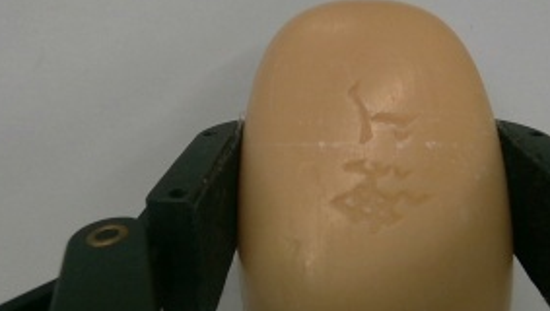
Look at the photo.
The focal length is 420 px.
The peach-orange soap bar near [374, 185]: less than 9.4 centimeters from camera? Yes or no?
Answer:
yes
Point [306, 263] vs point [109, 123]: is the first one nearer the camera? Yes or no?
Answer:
yes
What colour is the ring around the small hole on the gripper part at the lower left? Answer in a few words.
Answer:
Brassy gold
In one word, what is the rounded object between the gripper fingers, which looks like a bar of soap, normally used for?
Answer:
Washing
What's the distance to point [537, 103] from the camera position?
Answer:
13.9 centimeters
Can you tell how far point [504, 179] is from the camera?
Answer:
7.6 centimeters
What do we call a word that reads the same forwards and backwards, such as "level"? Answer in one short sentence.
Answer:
It is called a palindrome.
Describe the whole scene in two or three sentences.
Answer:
A smooth, peach-coloured, rounded object that looks like a bar of soap sits between two dark gripper fingers. Its surface has worn, carved-looking marks near the middle. The background is a plain pale grey surface.
